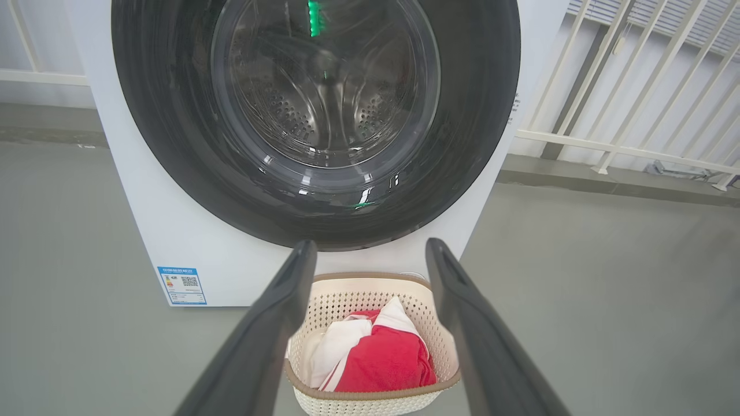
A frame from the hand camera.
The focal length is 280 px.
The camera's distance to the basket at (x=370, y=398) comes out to 41.3 cm.
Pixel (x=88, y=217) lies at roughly 66.1 cm from the camera.
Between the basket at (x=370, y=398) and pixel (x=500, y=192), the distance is 134.4 cm.
